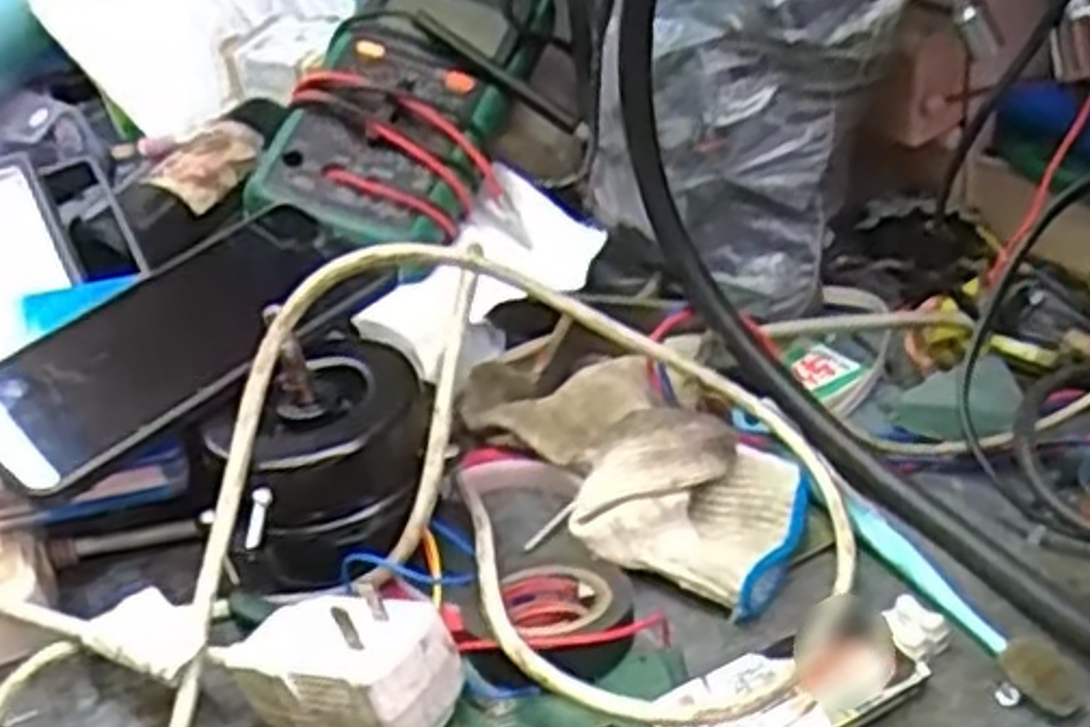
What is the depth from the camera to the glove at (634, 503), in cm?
48.8
